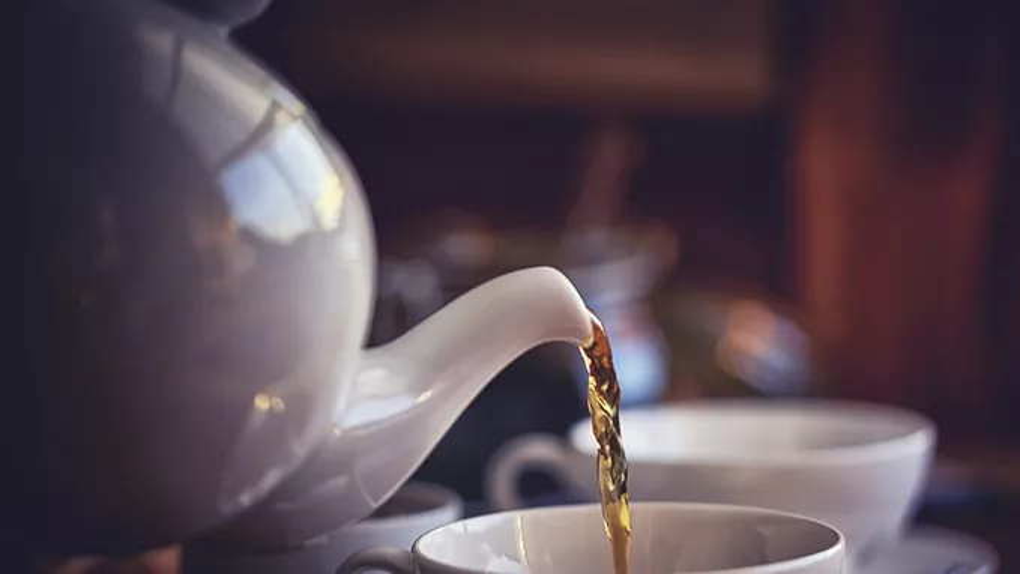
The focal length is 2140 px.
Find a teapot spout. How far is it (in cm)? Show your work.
Pixel: (410, 406)
Edge pixels: (230, 547), (561, 274)
Size in pixels = √((561 − 230)² + (547 − 274)²) = 429 px
Actual size ≈ 9.5 cm
Depth = focal length × actual size / size in pixels = 2140 × 9.5 / 429 = 47.4 cm
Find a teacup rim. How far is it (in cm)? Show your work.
Pixel: (786, 459)
Edge pixels: (570, 432), (933, 435)
Size in pixels = √((933 − 570)² + (435 − 432)²) = 363 px
Actual size ≈ 9.8 cm
Depth = focal length × actual size / size in pixels = 2140 × 9.8 / 363 = 57.8 cm
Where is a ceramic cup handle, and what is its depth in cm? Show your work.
Pixel: (520, 465)
Edge pixels: (485, 495), (561, 442)
Size in pixels = √((561 − 485)² + (495 − 442)²) = 93 px
Actual size ≈ 2.6 cm
Depth = focal length × actual size / size in pixels = 2140 × 2.6 / 93 = 59.8 cm
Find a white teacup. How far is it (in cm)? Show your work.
Pixel: (750, 460)
Edge pixels: (497, 454), (927, 466)
Size in pixels = √((927 − 497)² + (466 − 454)²) = 430 px
Actual size ≈ 11.7 cm
Depth = focal length × actual size / size in pixels = 2140 × 11.7 / 430 = 58.2 cm
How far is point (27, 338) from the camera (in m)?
0.403
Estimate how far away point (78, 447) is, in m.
0.410
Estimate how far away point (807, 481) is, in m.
0.555
